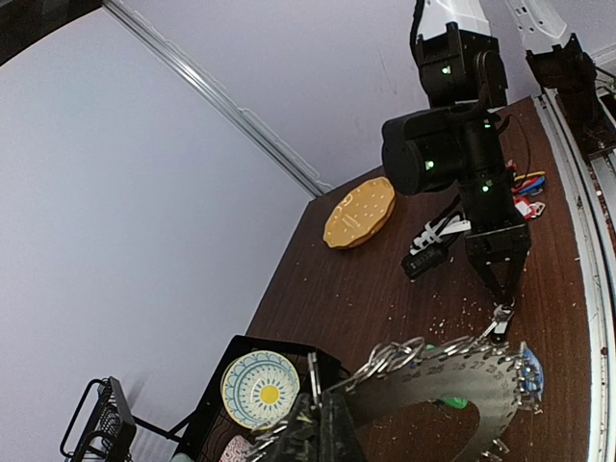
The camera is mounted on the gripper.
> Is it point (248, 22) or point (459, 444) that's closer to the camera? Tell me briefly.
Point (459, 444), it seems.
> Estimate the true distance between point (248, 22) and point (166, 269). Tell me briefly.
~62.7cm
> How far into the scene is point (349, 374), counting from the camera? Tell me briefly.
The depth is 43.8cm.
